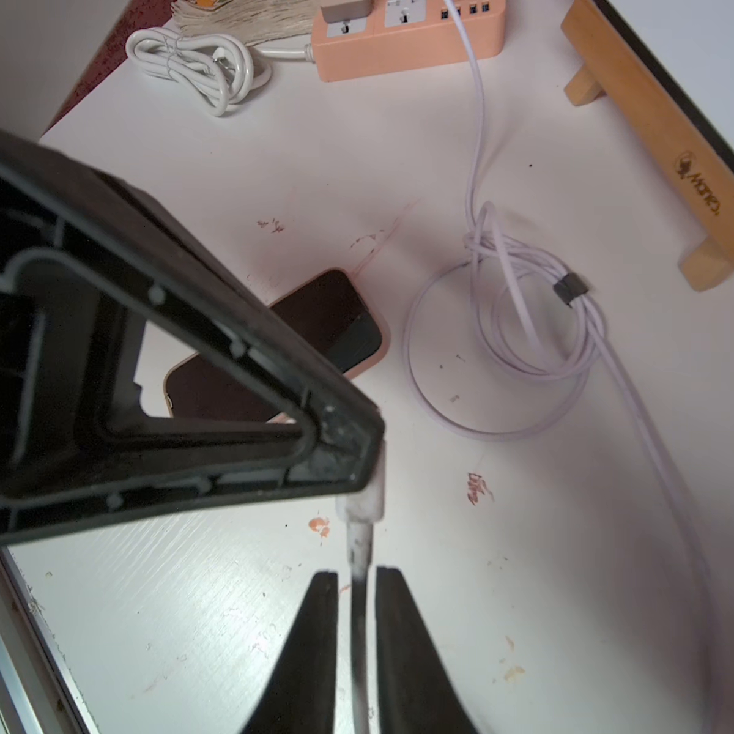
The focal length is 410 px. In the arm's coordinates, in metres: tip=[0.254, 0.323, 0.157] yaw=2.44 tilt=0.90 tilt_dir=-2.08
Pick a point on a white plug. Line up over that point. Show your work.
White plug: pixel (366, 500)
Going straight down, the gripper lands at: (411, 573)
Offset right in the picture ≈ 0.007 m (measured parallel to the ground, though from here the point appears left of the landing spot)
Offset up in the picture ≈ 0.019 m
Picture right, in the arm's axes = (cos(yaw), sin(yaw)) = (cos(2.44), sin(2.44)) = (-0.764, 0.645)
Picture up, in the arm's axes = (-sin(yaw), cos(yaw)) = (-0.645, -0.764)
Move = offset right × picture right + offset up × picture up = 0.007 × (-0.764, 0.645) + 0.019 × (-0.645, -0.764) = (-0.018, -0.010) m
Goal = tip + move = (0.254, 0.323) + (-0.018, -0.010) = (0.236, 0.313) m
Distance to move = √((-0.018)² + (-0.010)²) = 0.021 m
Already lined up (within 0.02 m)? 0.021 ≥ 0.02, so no
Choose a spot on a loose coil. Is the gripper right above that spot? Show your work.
Loose coil: pixel (488, 432)
Going straight down, the gripper lands at: (411, 573)
Offset right in the picture ≈ 0.048 m
Offset up in the picture ≈ 0.070 m
Picture right, in the arm's axes = (cos(yaw), sin(yaw)) = (cos(2.44), sin(2.44)) = (-0.764, 0.645)
Picture up, in the arm's axes = (-sin(yaw), cos(yaw)) = (-0.645, -0.764)
Move = offset right × picture right + offset up × picture up = 0.048 × (-0.764, 0.645) + 0.070 × (-0.645, -0.764) = (-0.082, -0.023) m
Goal = tip + move = (0.254, 0.323) + (-0.082, -0.023) = (0.172, 0.300) m
Distance to move = √((-0.082)² + (-0.023)²) = 0.085 m
Lined up (within 0.02 m)? 0.085 ≥ 0.02, so no
